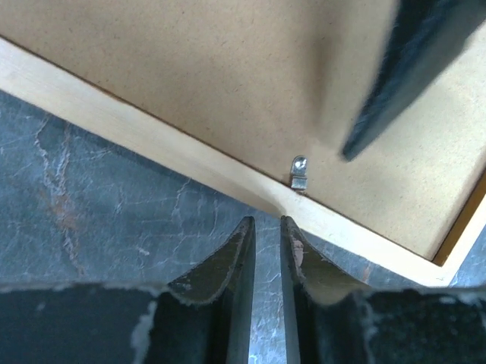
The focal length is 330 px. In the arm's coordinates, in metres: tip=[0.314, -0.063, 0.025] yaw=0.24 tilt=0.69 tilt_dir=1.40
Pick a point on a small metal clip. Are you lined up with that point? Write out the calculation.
Small metal clip: pixel (298, 170)
Going straight down, the gripper lands at: (261, 218)
Gap right in the picture ≈ 0.018 m
Gap up in the picture ≈ 0.022 m
Picture right, in the arm's axes = (cos(yaw), sin(yaw)) = (cos(0.24), sin(0.24)) = (0.971, 0.238)
Picture up, in the arm's axes = (-sin(yaw), cos(yaw)) = (-0.238, 0.971)
Move = gap right * picture right + gap up * picture up = 0.018 * (0.971, 0.238) + 0.022 * (-0.238, 0.971) = (0.012, 0.026) m
New position = tip + move = (0.314, -0.063) + (0.012, 0.026) = (0.326, -0.037) m
Distance to move = sqrt(0.012^2 + 0.026^2) = 0.029 m
Lined up (within 0.02 m)? 0.029 >= 0.02, so no
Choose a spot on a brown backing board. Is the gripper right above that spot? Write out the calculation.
Brown backing board: pixel (248, 71)
Going straight down, the gripper lands at: (261, 218)
Gap right in the picture ≈ -0.005 m
Gap up in the picture ≈ 0.066 m
Picture right, in the arm's axes = (cos(yaw), sin(yaw)) = (cos(0.24), sin(0.24)) = (0.971, 0.238)
Picture up, in the arm's axes = (-sin(yaw), cos(yaw)) = (-0.238, 0.971)
Move = gap right * picture right + gap up * picture up = -0.005 * (0.971, 0.238) + 0.066 * (-0.238, 0.971) = (-0.021, 0.063) m
New position = tip + move = (0.314, -0.063) + (-0.021, 0.063) = (0.293, 0.000) m
Distance to move = sqrt((-0.021)^2 + 0.063^2) = 0.066 m
Lined up (within 0.02 m)? 0.066 >= 0.02, so no
